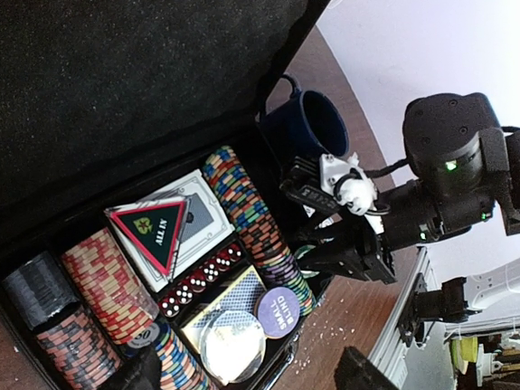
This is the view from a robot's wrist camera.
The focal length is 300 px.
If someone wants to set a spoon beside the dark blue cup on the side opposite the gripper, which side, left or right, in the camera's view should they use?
Right.

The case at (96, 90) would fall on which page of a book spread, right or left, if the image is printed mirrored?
Right.

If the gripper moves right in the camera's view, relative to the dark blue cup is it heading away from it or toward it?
Toward it.

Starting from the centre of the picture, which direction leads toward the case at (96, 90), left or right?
Left.

